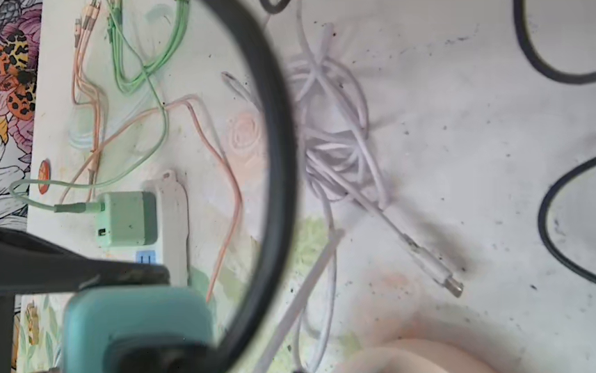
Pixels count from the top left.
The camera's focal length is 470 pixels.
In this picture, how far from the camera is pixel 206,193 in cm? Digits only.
38.2

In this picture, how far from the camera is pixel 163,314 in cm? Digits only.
8.1

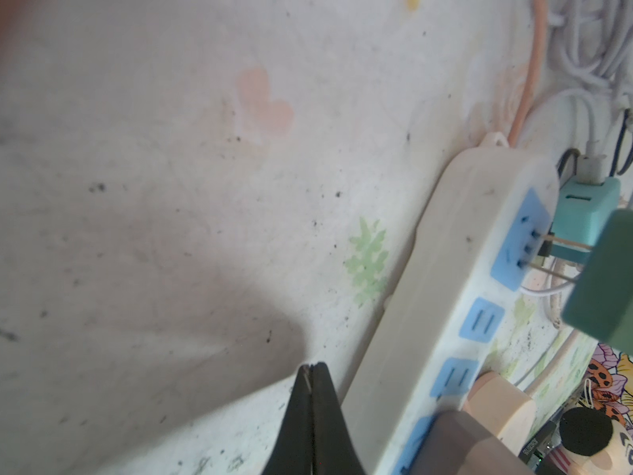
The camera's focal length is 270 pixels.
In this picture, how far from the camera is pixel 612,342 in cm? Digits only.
8.6

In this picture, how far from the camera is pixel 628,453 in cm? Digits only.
45.6

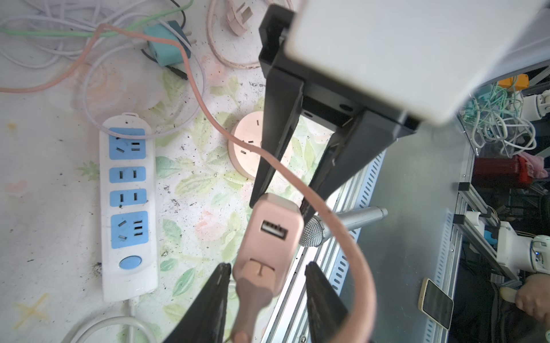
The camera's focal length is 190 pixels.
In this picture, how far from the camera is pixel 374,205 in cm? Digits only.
44.9

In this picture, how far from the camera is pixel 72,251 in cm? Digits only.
21.4

